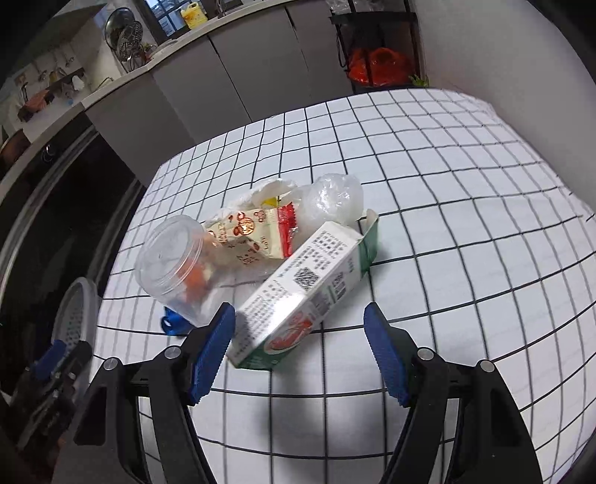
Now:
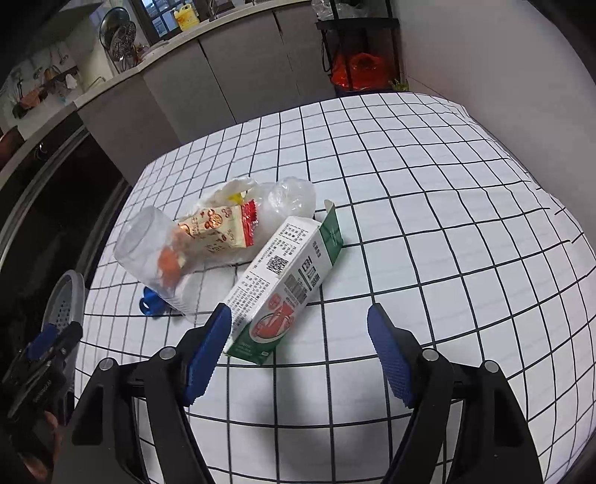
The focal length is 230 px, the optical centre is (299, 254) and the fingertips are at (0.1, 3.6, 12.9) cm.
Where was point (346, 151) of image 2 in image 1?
[385, 151]
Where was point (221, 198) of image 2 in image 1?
[258, 201]
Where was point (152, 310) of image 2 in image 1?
[175, 329]
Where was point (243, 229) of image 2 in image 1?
[280, 236]
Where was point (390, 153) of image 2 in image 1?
[431, 155]
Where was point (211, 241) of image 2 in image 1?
[241, 250]
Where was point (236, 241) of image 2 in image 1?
[271, 251]
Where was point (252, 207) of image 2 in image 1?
[291, 211]
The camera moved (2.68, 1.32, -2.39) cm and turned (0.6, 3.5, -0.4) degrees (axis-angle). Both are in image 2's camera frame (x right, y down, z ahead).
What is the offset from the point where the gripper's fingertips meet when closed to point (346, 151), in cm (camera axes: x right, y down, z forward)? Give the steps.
Same point in image 1: (385, 151)
Lens distortion: too large to triangulate
Estimated depth ~ 27.0 cm
Right of the camera ~ 6.1 cm
Down from the camera ~ -13.2 cm
Offset = (right, down, depth) - fingertips = (6.1, -13.2, 27.0) - (0.1, 3.6, 12.9) = (6.0, -16.8, 14.1) cm
Between the fingers? no
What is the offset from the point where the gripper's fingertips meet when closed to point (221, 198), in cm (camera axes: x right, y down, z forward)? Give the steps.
Same point in image 1: (258, 201)
Lens distortion: too large to triangulate
Estimated depth ~ 17.6 cm
Right of the camera ~ -6.3 cm
Down from the camera ~ -4.5 cm
Offset = (right, down, depth) - fingertips = (-6.3, -4.5, 17.6) - (0.1, 3.6, 12.9) = (-6.4, -8.1, 4.7) cm
Between the fingers? no
